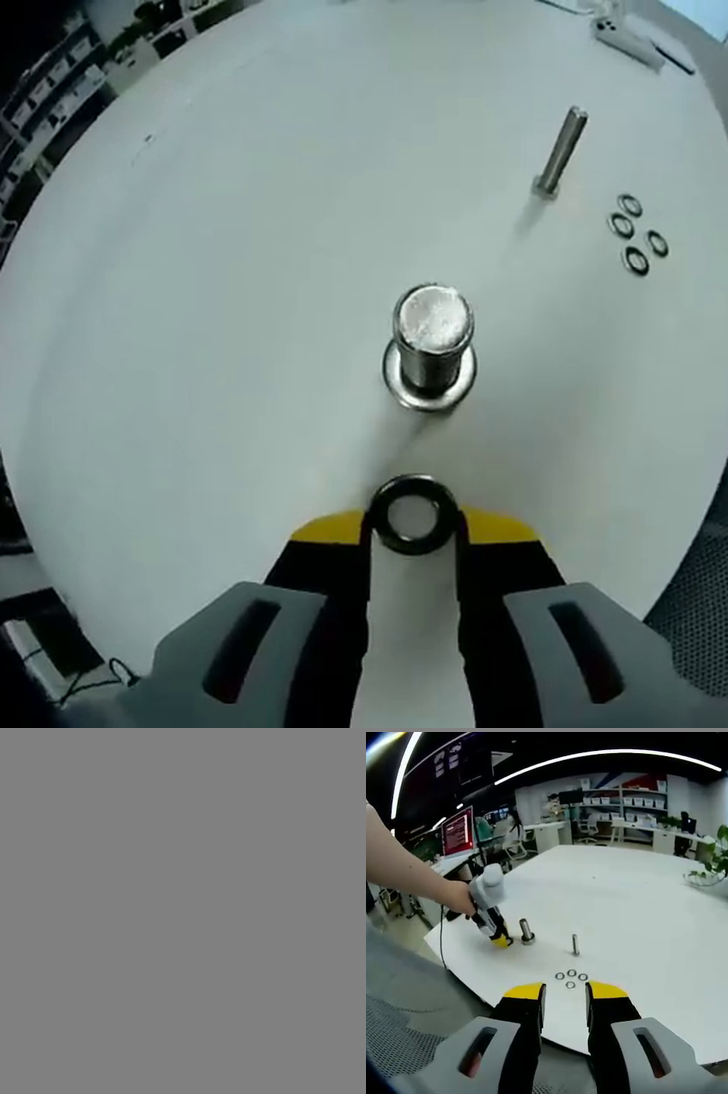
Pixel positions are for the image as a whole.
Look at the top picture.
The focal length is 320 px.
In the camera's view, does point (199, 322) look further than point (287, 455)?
Yes

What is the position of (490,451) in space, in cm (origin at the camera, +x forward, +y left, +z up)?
(12.4, -5.3, -3.7)

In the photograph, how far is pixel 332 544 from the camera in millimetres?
81

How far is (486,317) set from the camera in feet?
0.446

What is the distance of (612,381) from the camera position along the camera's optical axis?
0.390ft

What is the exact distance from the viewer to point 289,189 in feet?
0.563

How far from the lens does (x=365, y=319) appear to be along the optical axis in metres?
0.145

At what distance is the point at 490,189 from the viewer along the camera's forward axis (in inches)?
5.89

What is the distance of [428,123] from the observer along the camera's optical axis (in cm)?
16.8

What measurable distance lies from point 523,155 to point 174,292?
23.2 centimetres

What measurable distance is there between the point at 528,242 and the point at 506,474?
114mm

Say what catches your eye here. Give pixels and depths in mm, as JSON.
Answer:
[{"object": "black washer", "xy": [412, 514], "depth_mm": 125}, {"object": "white round table", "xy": [237, 228], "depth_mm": 172}, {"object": "thick metal stud", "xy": [432, 344], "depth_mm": 70}, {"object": "thin bolt", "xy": [559, 150], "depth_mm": 111}]

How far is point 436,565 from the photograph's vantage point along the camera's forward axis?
0.388ft

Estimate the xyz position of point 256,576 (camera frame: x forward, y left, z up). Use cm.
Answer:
(13.1, 5.8, -10.5)

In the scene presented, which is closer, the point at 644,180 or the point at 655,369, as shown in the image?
the point at 655,369

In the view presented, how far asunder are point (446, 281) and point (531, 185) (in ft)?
0.282

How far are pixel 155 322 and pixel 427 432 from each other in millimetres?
173
